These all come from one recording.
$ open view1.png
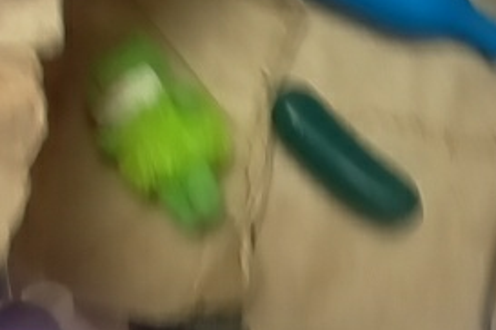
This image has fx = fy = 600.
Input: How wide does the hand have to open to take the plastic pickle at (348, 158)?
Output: 2.5 cm
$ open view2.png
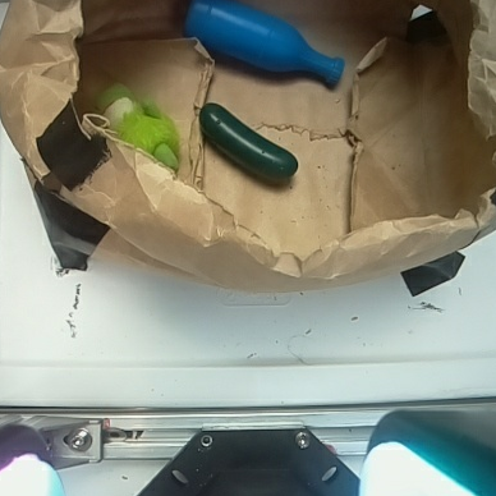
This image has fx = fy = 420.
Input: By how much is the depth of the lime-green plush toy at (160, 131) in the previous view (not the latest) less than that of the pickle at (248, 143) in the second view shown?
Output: 5.3 cm
